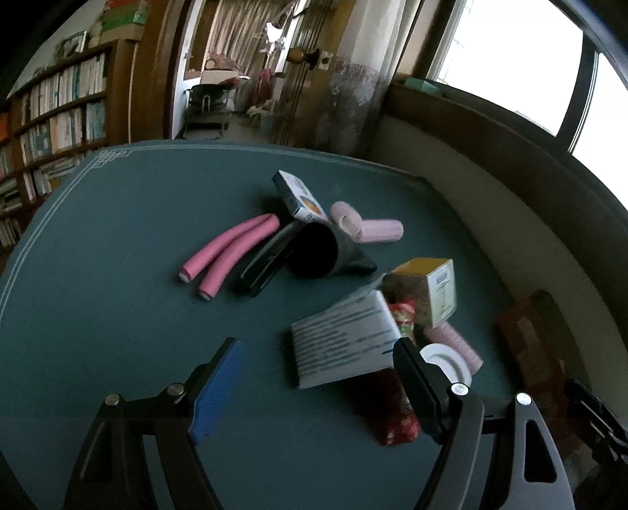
Q: Find the distance between the spot at pixel (460,114) and the camera. No need to be exact.
A: 39 centimetres, roughly.
Q: Locate the red packet and estimate the distance from the camera (cm). Don't guess: give "absent" if it isn't shown.
A: (397,415), 14 centimetres
